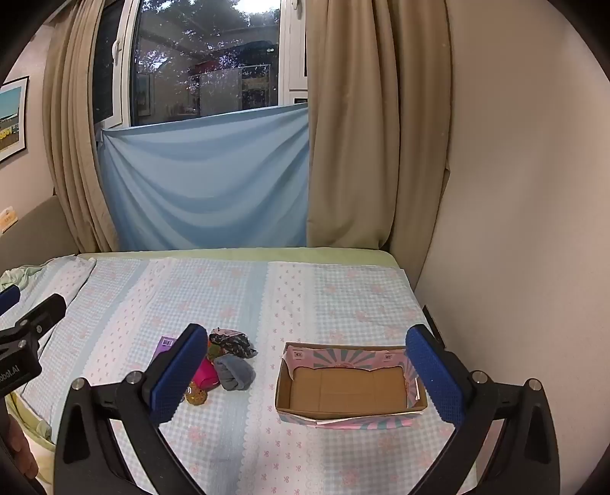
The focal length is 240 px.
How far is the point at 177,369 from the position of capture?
7.4 cm

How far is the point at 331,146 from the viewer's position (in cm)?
81.3

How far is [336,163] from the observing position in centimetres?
85.8

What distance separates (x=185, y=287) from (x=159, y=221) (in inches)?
22.64

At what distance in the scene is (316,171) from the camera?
2.876ft

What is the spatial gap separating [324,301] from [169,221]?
0.959 metres

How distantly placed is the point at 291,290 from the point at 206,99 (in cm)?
98.1

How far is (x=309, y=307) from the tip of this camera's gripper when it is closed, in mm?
628

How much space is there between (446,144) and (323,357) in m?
0.879

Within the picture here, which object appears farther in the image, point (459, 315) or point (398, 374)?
point (459, 315)

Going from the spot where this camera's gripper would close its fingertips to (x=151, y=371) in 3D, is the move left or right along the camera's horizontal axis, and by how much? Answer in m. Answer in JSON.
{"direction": "left", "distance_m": 0.058}

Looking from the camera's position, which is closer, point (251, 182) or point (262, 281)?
point (262, 281)

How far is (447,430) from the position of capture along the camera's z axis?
37.0 centimetres

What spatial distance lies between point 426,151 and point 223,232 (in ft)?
3.443

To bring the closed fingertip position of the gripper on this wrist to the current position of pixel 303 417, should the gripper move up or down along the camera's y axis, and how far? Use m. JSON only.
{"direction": "down", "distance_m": 0.282}

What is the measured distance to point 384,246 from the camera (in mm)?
1066

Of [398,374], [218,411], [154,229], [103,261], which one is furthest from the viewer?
[154,229]

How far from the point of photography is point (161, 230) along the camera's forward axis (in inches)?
44.72

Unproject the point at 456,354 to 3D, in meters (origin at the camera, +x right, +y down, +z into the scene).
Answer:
(0.565, 0.360, 0.688)

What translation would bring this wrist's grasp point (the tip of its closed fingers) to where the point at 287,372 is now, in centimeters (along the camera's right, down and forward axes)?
(-4.2, 22.7, 36.4)

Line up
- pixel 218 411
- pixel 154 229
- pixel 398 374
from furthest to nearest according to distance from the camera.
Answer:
1. pixel 154 229
2. pixel 398 374
3. pixel 218 411

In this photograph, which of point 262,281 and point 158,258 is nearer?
point 262,281

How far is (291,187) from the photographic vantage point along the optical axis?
111.1 cm

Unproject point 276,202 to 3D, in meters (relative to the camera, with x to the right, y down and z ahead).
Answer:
(-0.142, -0.278, 1.148)

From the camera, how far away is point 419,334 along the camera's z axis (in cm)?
9.3

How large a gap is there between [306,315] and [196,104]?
1.091m

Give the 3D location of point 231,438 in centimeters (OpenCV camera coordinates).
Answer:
(-16.5, 40.6, 39.4)
